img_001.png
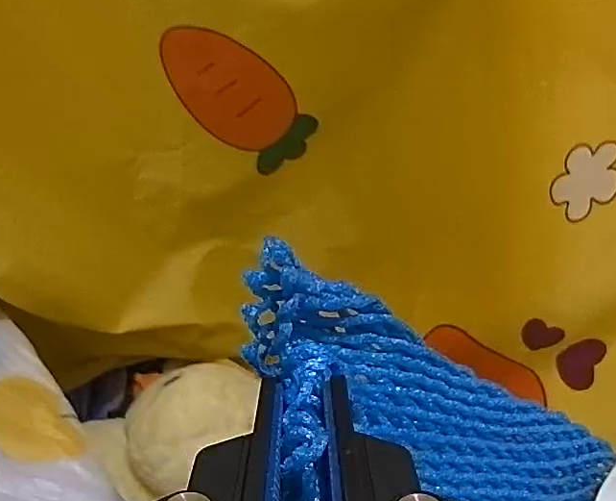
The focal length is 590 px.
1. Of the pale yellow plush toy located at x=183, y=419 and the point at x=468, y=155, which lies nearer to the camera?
pale yellow plush toy located at x=183, y=419
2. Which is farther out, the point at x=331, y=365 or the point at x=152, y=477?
point at x=152, y=477
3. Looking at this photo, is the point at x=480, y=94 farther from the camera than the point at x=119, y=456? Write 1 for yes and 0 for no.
1
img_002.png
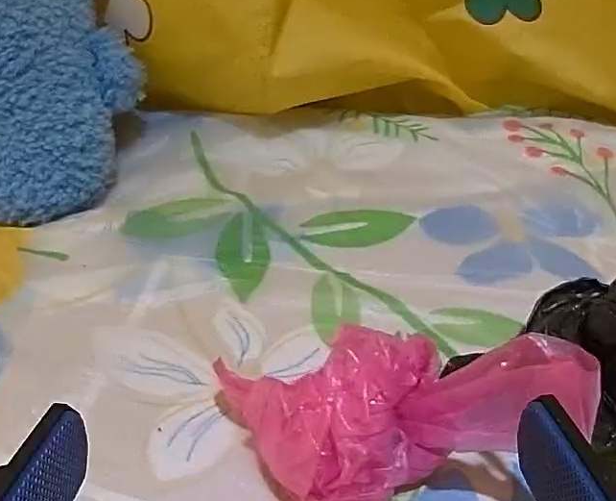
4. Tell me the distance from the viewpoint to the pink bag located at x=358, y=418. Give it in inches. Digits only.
6.2
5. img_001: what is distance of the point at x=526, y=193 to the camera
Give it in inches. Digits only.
18.3
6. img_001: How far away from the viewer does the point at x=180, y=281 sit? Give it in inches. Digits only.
20.5
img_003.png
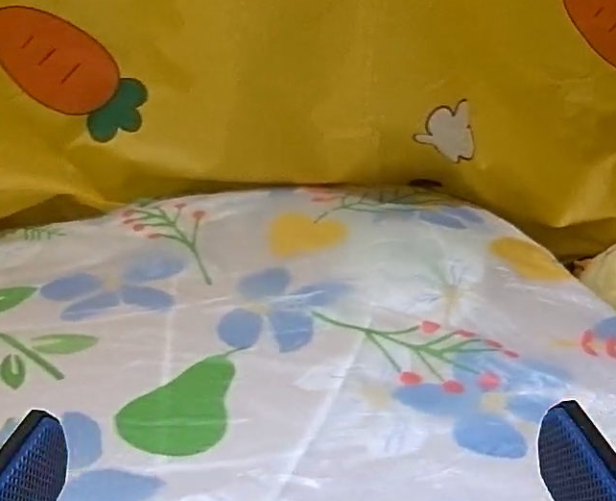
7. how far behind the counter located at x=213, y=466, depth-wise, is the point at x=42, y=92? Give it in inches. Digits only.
8.4
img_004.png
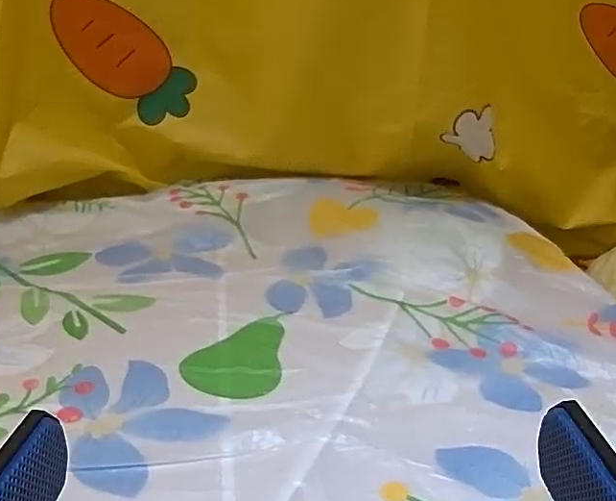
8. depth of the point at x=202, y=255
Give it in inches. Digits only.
18.3
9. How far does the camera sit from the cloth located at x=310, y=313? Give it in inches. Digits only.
15.6
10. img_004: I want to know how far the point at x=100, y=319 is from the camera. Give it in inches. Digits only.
14.6
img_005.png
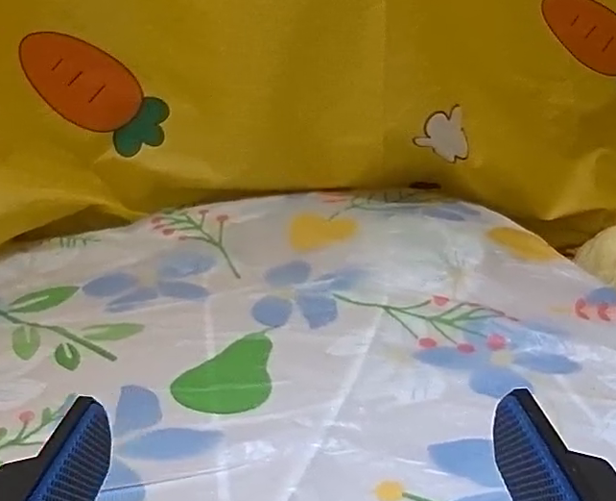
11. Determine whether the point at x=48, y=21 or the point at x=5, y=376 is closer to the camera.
point at x=5, y=376
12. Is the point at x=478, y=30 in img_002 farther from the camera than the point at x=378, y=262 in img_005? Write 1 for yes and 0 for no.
0
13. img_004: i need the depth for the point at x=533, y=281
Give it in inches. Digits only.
17.6
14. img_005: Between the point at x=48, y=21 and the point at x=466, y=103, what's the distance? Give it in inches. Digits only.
16.2
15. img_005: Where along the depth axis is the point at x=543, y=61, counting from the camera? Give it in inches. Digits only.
23.8
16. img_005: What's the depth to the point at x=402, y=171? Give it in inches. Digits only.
22.7
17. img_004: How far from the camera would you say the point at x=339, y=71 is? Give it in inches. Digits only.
19.9
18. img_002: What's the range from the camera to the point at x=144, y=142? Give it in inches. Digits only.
13.1
